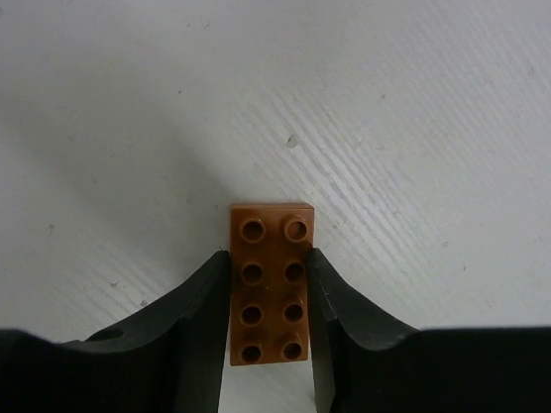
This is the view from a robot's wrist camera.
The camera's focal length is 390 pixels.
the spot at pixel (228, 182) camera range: 14.8 centimeters.
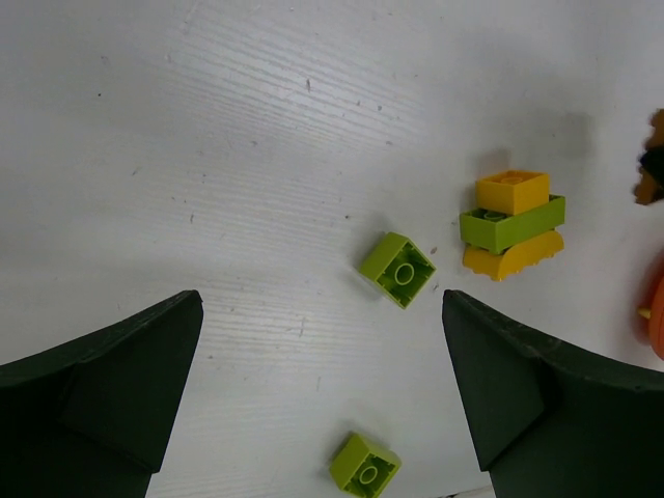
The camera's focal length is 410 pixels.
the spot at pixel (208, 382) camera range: 22.0 centimeters.
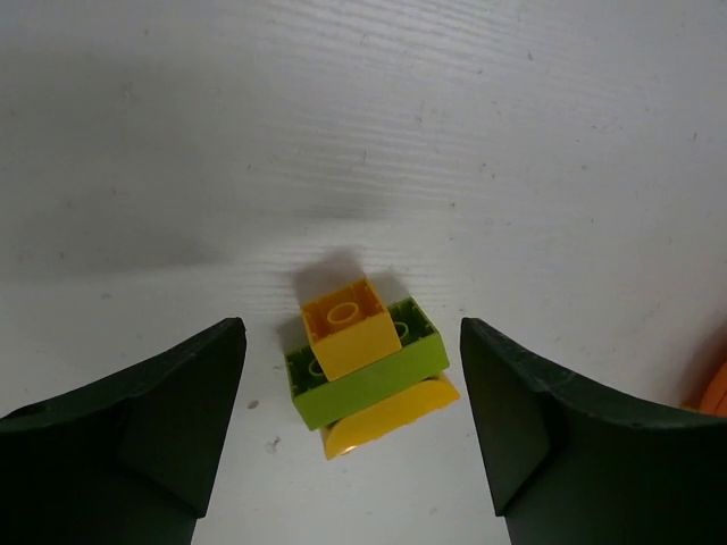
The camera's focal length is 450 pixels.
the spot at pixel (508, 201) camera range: 19.4 centimeters.
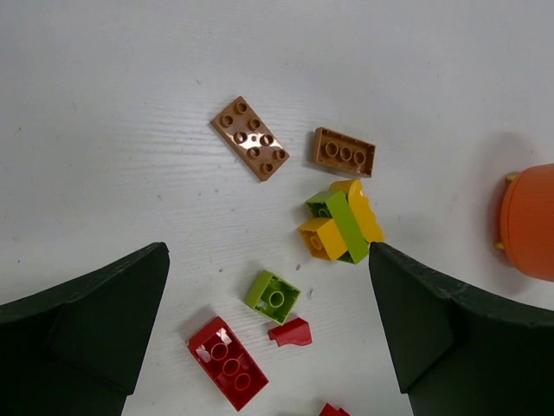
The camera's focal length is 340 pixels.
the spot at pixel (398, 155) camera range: 35.4 centimeters.
